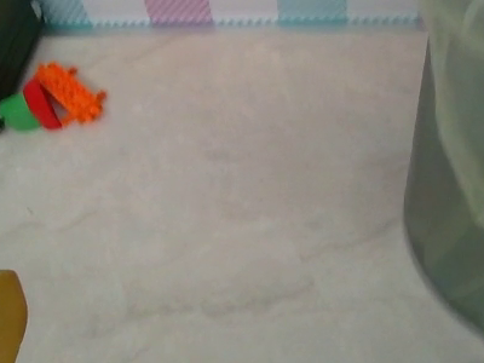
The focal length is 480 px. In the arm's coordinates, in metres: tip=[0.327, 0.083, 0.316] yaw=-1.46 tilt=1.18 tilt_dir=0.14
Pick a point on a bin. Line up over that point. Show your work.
Bin: at (451, 223)
Where the gripper would land: below the picture
Offset right in the picture ≈ 0.105 m
Offset up in the picture ≈ 0.109 m
Picture right, in the arm's axes = (cos(yaw), sin(yaw)) = (cos(-1.46), sin(-1.46)) = (0.111, -0.994)
Picture up, in the arm's axes = (-sin(yaw), cos(yaw)) = (0.994, 0.111)
Move = offset right · picture right + offset up · picture up = 0.105 · (0.111, -0.994) + 0.109 · (0.994, 0.111) = (0.120, -0.092) m
Target = tip + move = (0.327, 0.083) + (0.120, -0.092) = (0.447, -0.009) m
Length of the move = √(0.120² + (-0.092)²) = 0.151 m
Lined up before moving (within 0.02 m)? 0.151 ≥ 0.02, so no
